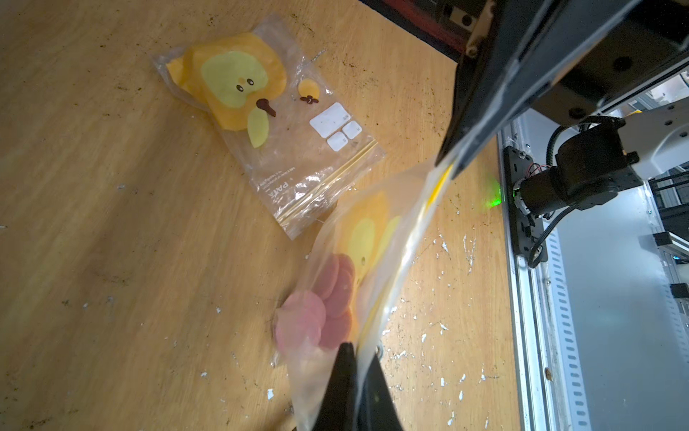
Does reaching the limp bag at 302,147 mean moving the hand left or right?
left

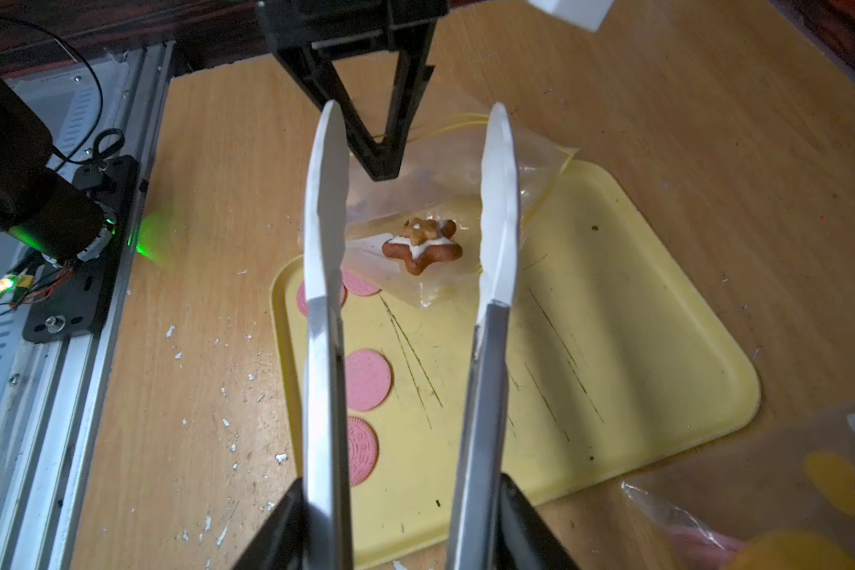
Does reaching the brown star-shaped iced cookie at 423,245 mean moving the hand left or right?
right

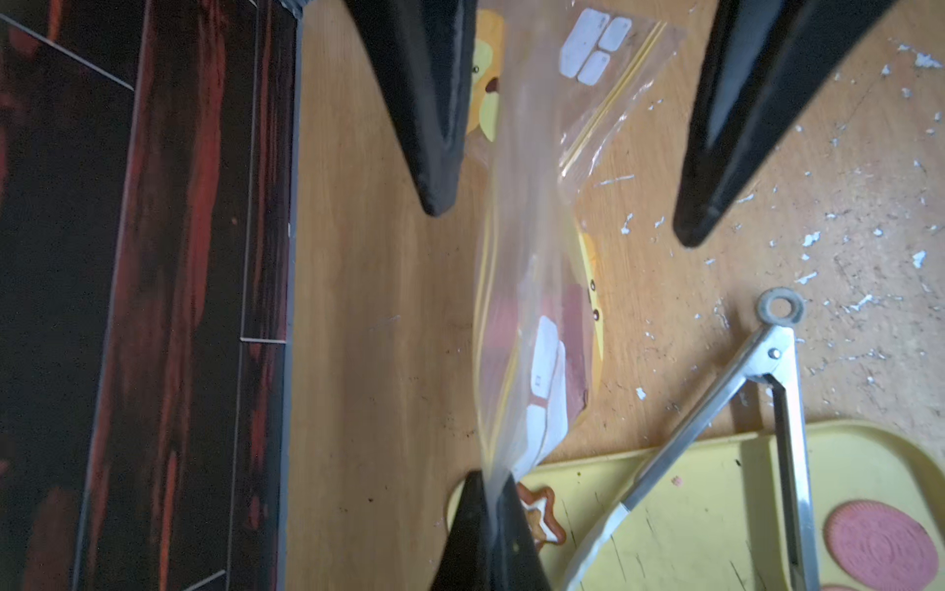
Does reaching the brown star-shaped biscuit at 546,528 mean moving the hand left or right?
right

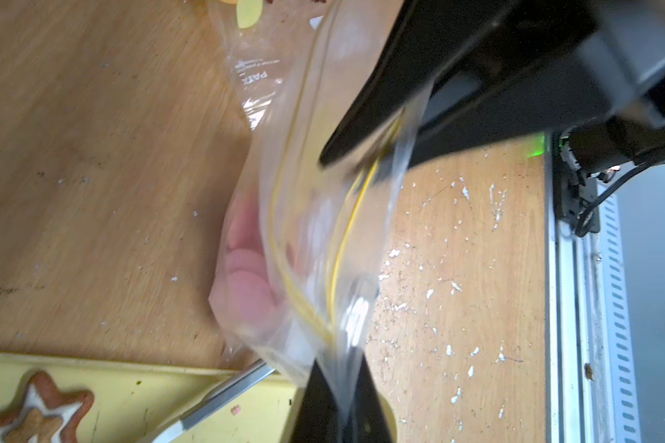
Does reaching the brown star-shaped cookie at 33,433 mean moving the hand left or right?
left

